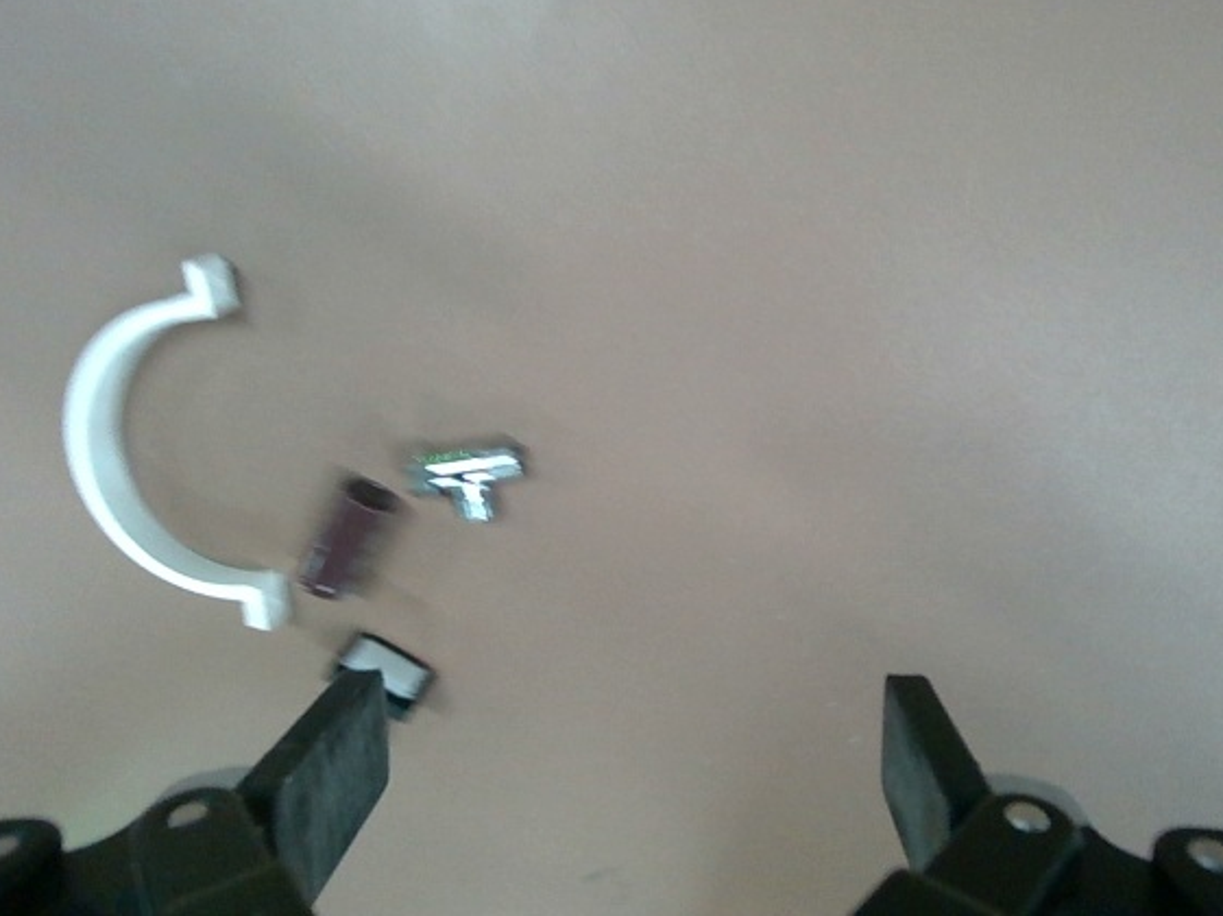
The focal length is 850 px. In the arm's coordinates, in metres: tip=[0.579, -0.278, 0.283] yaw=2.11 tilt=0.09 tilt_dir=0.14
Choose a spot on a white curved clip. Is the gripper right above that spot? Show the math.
White curved clip: at (97, 432)
Spot straight below the gripper: (687, 426)
Error right in the picture ~ -0.316 m
Error up in the picture ~ 0.002 m
Picture right, in the arm's axes = (cos(yaw), sin(yaw)) = (cos(2.11), sin(2.11)) = (-0.513, 0.858)
Picture up, in the arm's axes = (-sin(yaw), cos(yaw)) = (-0.858, -0.513)
Move = error right * picture right + error up * picture up = -0.316 * (-0.513, 0.858) + 0.002 * (-0.858, -0.513) = (0.160, -0.272) m
Target = tip + move = (0.579, -0.278) + (0.160, -0.272) = (0.739, -0.550) m
Length of the move = sqrt(0.160**2 + (-0.272)**2) = 0.316 m
Lined up (within 0.02 m)? 0.316 >= 0.02, so no
